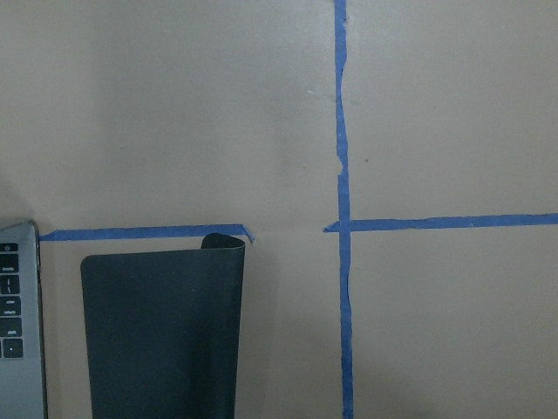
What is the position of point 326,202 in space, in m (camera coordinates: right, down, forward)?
(0.041, -0.005, 0.353)

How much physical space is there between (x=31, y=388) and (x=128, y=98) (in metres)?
0.266

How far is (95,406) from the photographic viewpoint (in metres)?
0.354

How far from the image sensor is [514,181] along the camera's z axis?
0.352m

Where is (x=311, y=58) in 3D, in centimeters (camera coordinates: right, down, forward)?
(2.7, -12.9, 34.9)

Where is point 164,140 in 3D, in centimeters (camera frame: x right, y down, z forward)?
(-10.1, -5.9, 35.1)

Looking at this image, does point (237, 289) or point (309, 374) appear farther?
point (309, 374)

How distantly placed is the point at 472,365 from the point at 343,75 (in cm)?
28.1

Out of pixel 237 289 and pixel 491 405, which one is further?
pixel 491 405

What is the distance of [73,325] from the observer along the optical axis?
35.6 cm

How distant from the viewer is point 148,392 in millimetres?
349

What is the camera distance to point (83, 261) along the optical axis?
353mm

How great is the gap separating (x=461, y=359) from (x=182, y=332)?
247 millimetres

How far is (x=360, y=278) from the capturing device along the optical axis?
1.167 ft

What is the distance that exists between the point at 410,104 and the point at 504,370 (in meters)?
0.251

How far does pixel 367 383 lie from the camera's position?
0.359 meters

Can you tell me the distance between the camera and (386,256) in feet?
1.165

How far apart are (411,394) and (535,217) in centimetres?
19.1

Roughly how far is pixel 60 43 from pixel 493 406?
0.499m

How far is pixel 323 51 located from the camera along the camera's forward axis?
34.8 cm
